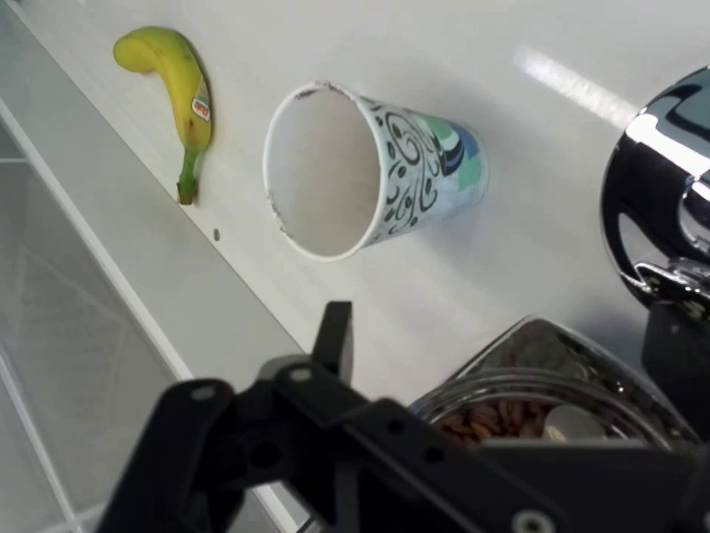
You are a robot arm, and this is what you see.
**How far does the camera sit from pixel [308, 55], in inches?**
17.3 in

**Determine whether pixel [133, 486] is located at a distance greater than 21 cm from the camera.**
no

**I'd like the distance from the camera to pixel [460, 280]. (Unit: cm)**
36.5 cm

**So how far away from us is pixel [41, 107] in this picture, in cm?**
71.3 cm

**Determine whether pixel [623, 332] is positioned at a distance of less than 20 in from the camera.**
yes

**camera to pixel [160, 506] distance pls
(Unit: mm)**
82 mm

